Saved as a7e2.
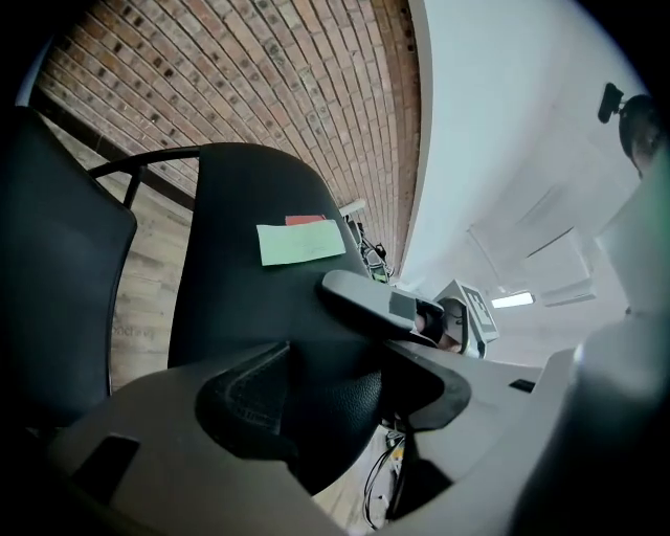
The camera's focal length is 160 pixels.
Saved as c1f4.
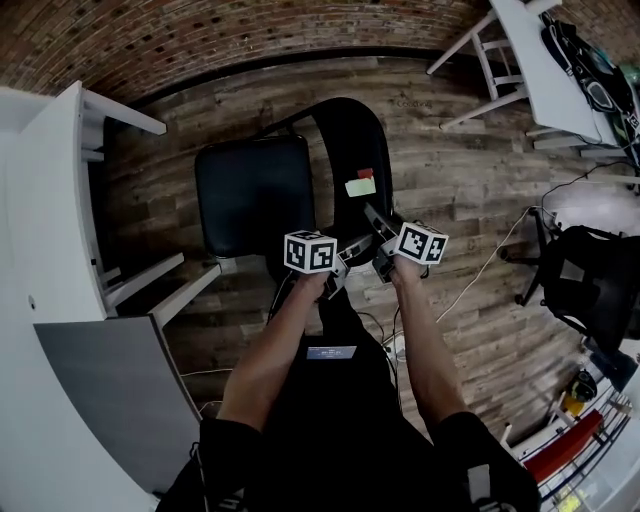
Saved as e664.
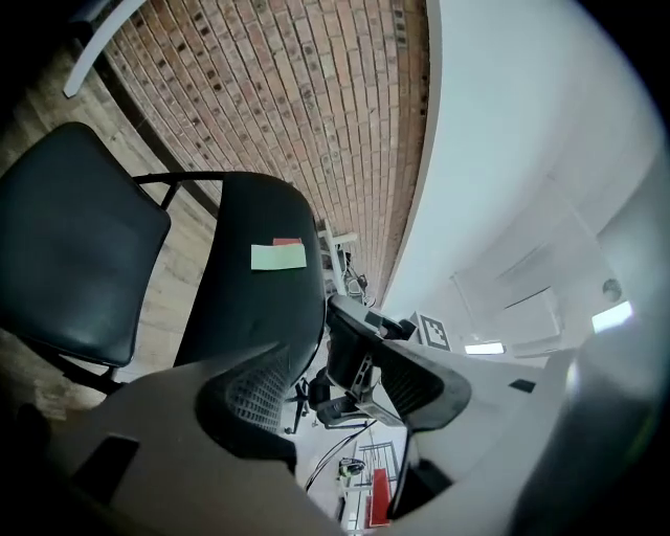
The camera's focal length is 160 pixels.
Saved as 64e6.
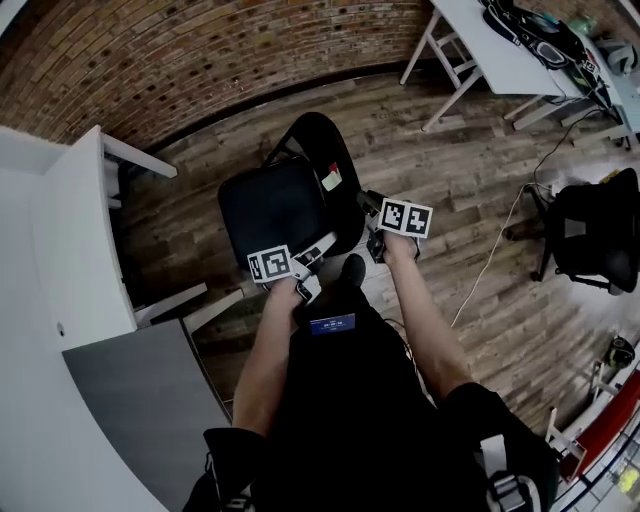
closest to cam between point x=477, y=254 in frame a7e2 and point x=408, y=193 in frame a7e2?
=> point x=408, y=193 in frame a7e2
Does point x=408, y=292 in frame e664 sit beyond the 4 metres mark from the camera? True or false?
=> false
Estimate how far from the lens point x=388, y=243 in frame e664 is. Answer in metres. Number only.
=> 1.61
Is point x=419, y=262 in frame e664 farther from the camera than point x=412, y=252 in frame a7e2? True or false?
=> false
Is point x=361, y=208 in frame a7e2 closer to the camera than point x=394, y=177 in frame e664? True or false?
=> false
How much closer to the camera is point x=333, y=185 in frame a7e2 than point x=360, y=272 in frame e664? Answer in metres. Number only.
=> 1.13
